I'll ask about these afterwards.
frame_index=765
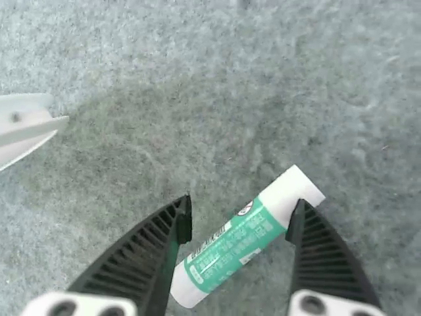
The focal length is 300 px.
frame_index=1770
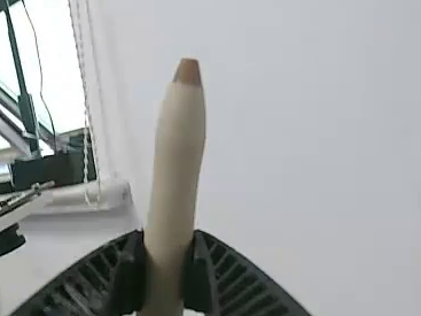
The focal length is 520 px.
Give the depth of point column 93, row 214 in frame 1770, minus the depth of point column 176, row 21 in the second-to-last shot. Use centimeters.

52.1

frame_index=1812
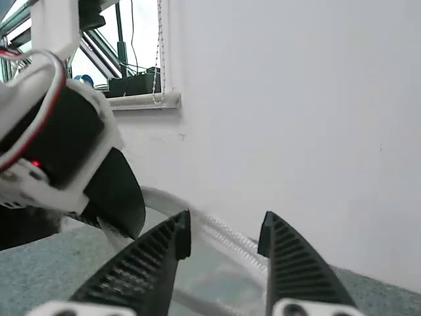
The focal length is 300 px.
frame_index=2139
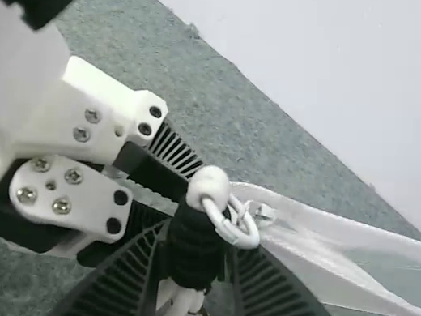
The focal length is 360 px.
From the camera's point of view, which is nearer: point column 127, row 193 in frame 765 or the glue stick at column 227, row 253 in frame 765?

glue stick at column 227, row 253 in frame 765

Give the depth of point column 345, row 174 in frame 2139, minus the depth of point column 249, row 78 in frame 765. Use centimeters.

34.2

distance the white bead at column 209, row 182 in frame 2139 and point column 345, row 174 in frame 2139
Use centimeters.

47.9

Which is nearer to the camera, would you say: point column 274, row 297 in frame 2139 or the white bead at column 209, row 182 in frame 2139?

point column 274, row 297 in frame 2139

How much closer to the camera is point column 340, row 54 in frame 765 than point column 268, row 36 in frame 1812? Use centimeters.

29.1

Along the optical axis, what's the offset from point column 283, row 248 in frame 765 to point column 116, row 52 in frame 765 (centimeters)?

8.3

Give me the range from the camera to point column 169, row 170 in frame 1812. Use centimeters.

70.4

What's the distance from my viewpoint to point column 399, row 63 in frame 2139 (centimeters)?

46.1

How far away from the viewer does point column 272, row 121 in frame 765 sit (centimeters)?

19.0

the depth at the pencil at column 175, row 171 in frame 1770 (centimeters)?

11.8

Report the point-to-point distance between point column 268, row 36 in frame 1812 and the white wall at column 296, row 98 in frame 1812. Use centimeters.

11.2

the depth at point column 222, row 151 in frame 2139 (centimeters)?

47.2

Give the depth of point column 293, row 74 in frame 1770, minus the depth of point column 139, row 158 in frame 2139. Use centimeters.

34.1

